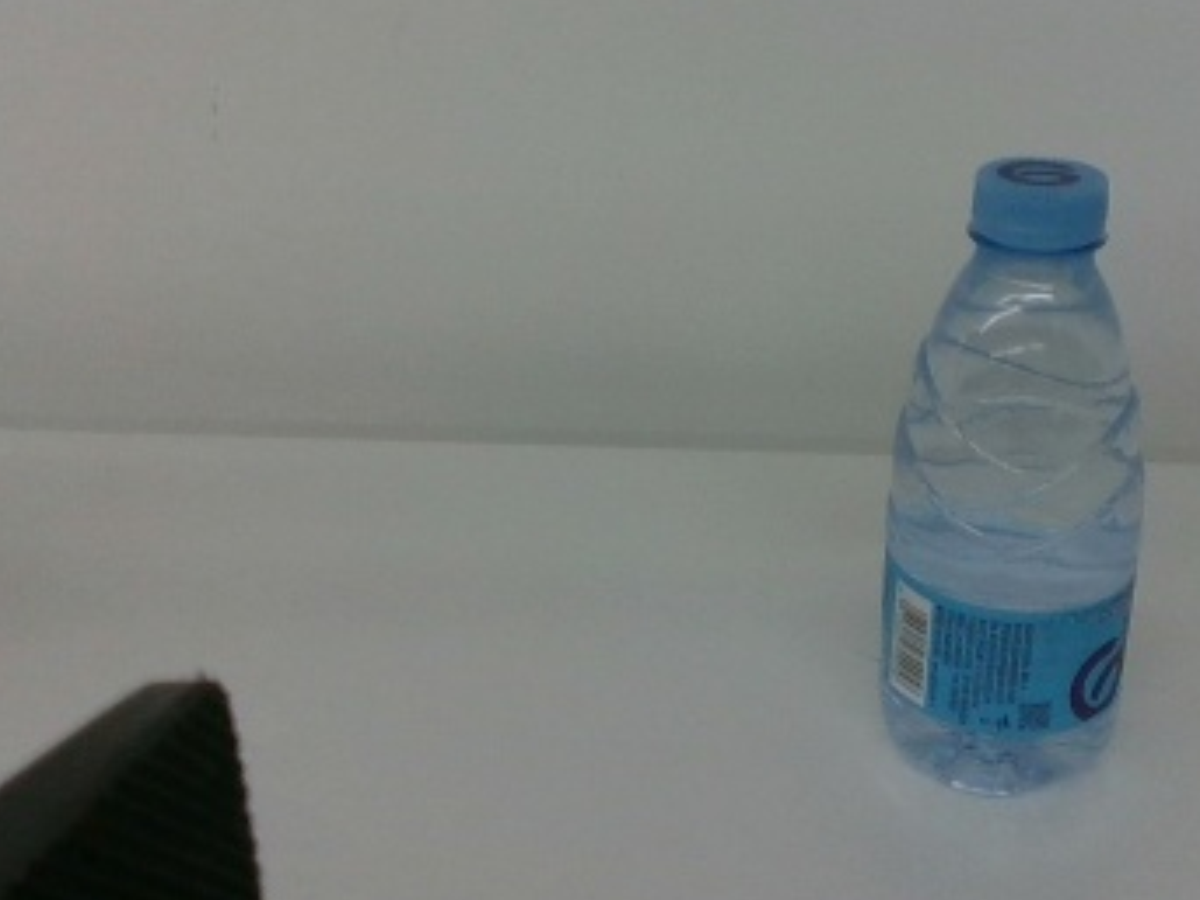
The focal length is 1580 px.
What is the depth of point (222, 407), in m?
0.67
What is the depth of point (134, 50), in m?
0.61
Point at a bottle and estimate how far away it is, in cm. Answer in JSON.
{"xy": [1016, 502], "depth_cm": 37.0}
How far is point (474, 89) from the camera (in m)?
0.61
